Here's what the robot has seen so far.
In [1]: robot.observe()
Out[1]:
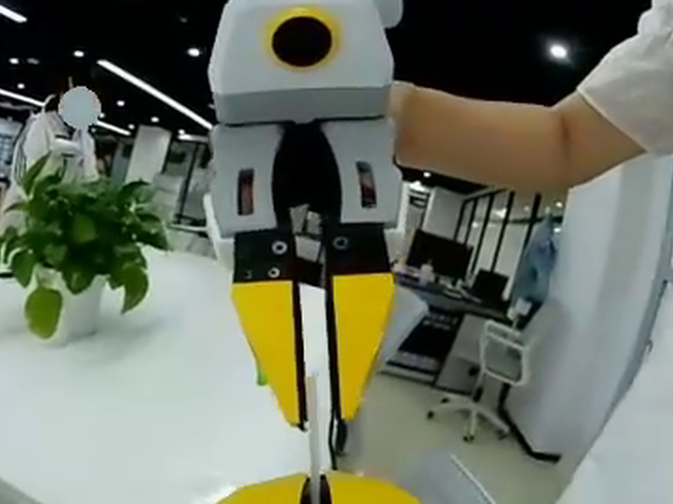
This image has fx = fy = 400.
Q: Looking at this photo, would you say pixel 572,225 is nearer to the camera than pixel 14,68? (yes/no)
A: Yes.
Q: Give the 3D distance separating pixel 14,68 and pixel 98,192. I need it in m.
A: About 5.86 meters.
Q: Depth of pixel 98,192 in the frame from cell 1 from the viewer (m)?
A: About 0.59 meters.
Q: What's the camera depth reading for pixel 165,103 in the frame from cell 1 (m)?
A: About 5.04 meters.
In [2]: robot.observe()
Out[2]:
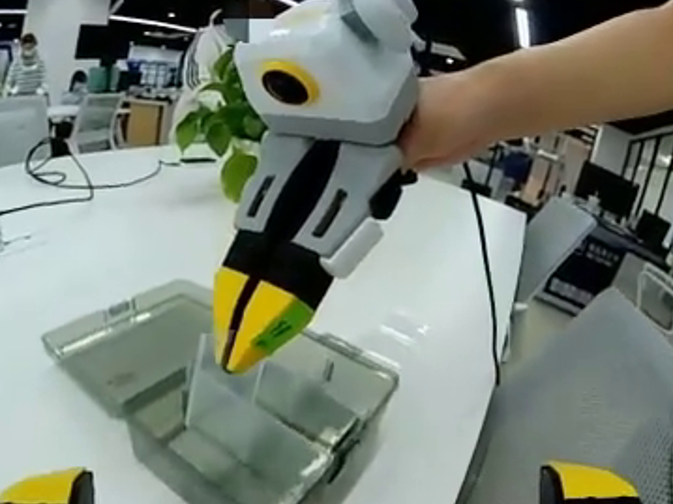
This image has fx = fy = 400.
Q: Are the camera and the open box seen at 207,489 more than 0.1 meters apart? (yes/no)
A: Yes.
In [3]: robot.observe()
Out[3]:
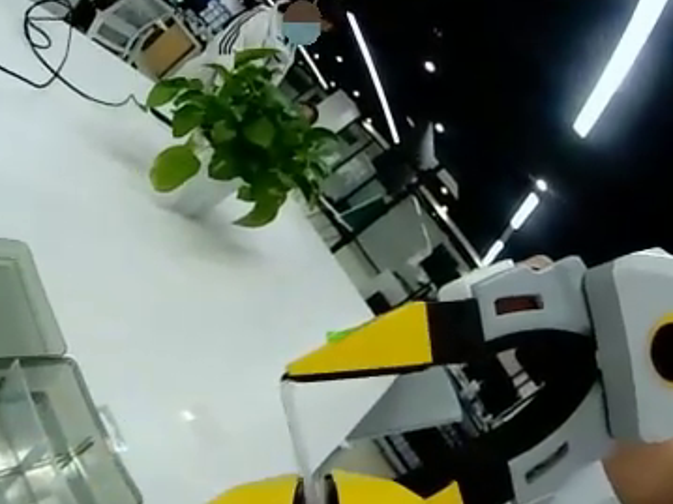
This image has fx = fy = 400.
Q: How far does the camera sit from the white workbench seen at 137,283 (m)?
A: About 0.43 meters.
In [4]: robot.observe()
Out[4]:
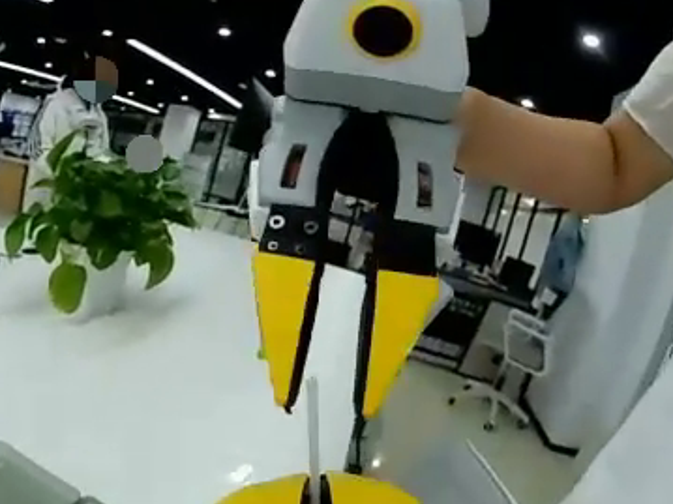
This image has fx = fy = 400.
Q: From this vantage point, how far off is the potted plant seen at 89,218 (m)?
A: About 0.56 meters.
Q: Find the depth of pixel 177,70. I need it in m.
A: About 4.85 meters.
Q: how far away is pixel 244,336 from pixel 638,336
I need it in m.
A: About 1.99 meters.
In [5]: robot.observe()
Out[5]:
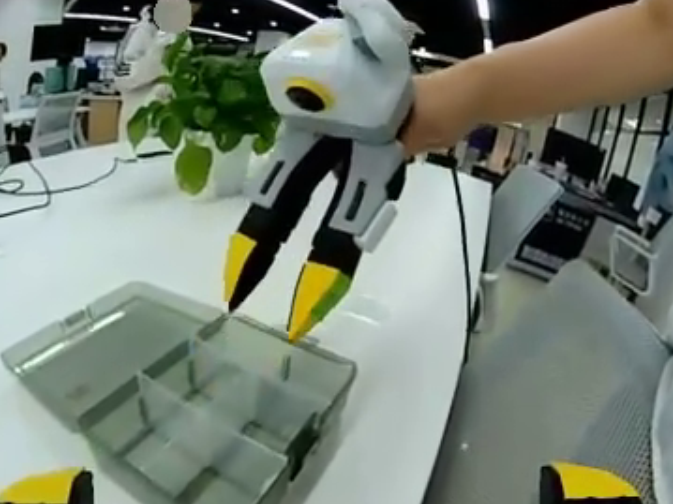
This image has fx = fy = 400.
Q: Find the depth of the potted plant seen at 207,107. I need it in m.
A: About 0.64 meters.
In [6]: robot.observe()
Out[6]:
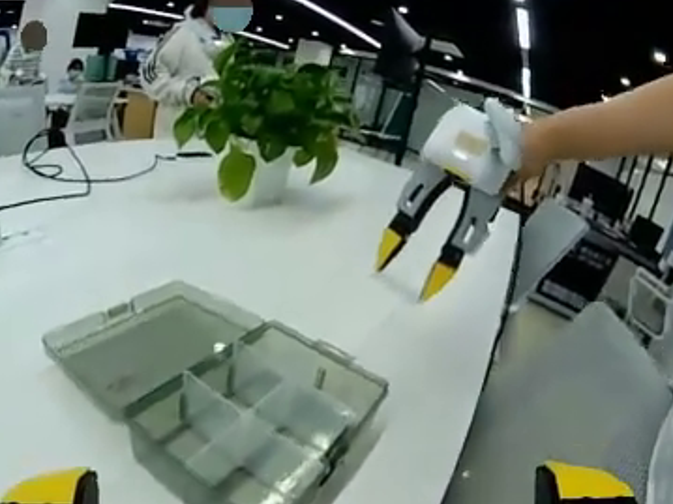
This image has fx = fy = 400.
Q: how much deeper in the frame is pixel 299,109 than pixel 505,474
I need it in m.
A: About 0.44 meters.
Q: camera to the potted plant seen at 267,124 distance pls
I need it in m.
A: About 0.69 meters.
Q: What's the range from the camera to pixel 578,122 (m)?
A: About 0.34 meters.
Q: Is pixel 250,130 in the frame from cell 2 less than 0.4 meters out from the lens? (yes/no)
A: No.
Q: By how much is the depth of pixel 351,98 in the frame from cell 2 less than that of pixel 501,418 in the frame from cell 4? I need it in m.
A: 2.13 meters.
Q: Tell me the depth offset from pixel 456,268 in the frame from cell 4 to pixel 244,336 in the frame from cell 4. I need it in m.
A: About -2.46 meters.
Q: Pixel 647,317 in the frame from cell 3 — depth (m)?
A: About 0.11 meters.
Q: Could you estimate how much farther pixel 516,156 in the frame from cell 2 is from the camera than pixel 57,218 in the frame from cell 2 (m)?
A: About 4.23 meters.
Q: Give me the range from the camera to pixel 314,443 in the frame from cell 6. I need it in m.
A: About 0.26 meters.
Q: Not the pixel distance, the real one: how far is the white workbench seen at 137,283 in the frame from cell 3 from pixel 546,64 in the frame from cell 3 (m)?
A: About 3.72 meters.
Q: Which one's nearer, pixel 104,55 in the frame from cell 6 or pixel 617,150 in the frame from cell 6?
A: Pixel 617,150 in the frame from cell 6.
